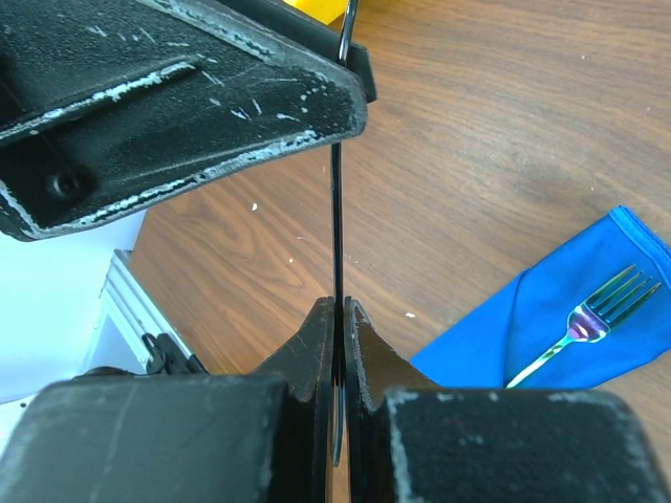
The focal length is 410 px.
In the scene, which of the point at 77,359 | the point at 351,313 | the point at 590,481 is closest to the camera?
the point at 590,481

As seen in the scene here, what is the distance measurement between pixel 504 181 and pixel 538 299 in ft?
0.307

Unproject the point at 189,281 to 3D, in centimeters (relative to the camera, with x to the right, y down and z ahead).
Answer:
(-21.0, 3.2, 55.8)

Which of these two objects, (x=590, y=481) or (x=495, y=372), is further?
(x=495, y=372)

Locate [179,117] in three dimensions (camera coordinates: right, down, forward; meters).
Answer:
(-0.036, -0.031, 0.090)

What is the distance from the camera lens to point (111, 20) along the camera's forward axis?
0.079 metres

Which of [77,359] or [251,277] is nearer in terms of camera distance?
[251,277]

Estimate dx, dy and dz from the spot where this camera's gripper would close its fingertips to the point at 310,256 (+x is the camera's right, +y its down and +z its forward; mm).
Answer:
(-33, -20, 281)

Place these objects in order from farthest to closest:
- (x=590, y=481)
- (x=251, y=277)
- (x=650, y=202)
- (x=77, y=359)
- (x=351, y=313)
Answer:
(x=77, y=359)
(x=251, y=277)
(x=650, y=202)
(x=351, y=313)
(x=590, y=481)

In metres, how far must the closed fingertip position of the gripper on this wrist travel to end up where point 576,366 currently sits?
0.204

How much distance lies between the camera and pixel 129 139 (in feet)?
0.308

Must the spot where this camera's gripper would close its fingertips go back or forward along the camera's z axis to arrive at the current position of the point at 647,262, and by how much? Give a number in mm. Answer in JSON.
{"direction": "forward", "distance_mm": 93}

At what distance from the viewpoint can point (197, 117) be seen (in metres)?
0.090

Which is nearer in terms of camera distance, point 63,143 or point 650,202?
point 63,143

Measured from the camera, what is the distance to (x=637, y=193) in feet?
0.869

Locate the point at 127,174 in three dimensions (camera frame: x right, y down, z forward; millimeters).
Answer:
(-52, -20, 99)

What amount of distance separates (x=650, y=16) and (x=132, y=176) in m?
0.331

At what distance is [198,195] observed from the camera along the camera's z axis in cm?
55.5

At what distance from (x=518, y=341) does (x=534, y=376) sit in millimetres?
26

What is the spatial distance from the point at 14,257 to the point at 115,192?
2.093 ft

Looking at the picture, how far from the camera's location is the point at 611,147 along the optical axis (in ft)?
0.901

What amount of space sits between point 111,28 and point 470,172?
11.58 inches

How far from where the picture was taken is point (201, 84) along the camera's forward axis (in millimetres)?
85

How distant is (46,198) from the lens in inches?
3.73

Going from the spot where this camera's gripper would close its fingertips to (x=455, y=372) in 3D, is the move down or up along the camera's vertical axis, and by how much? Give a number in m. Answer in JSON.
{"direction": "down", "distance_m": 0.069}

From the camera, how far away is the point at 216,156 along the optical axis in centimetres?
9.4

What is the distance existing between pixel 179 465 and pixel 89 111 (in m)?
0.084
